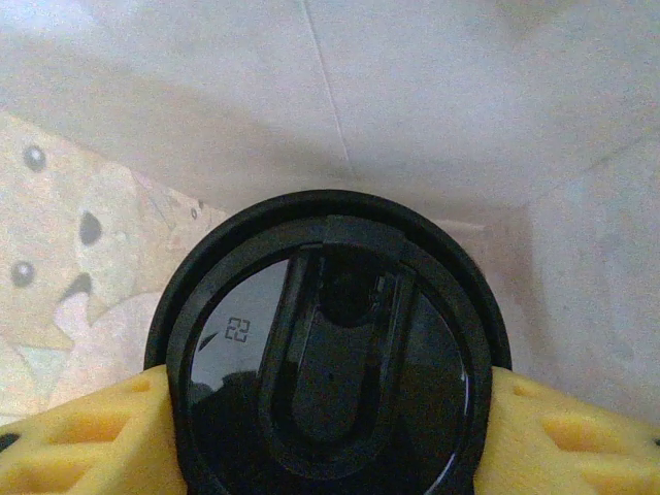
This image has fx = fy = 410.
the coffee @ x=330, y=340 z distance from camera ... 3.2 in.
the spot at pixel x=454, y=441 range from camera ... 2.8 in.
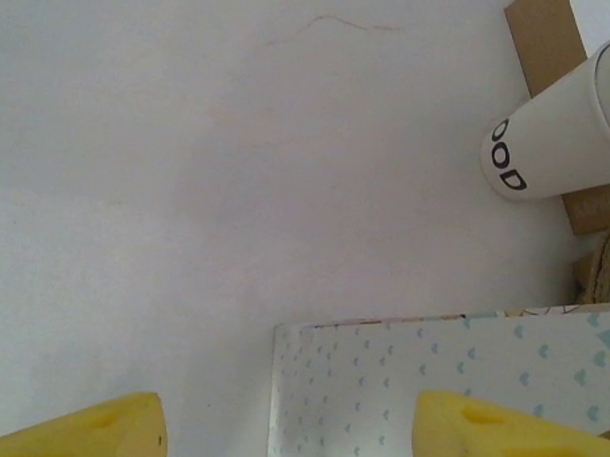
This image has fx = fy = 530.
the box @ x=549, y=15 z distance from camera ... 16.5 in.
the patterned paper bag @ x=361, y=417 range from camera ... 7.9 in.
